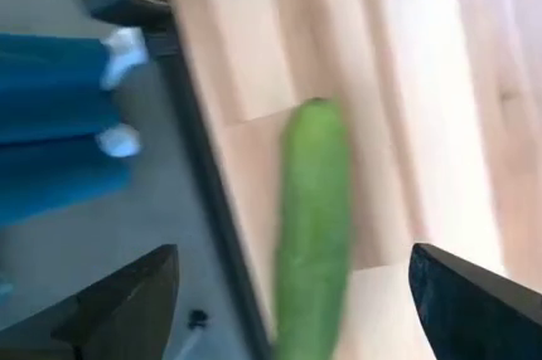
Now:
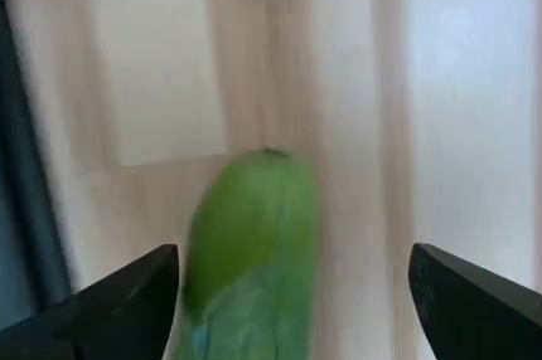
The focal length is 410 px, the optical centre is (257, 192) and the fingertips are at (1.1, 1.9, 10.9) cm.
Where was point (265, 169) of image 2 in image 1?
[318, 113]
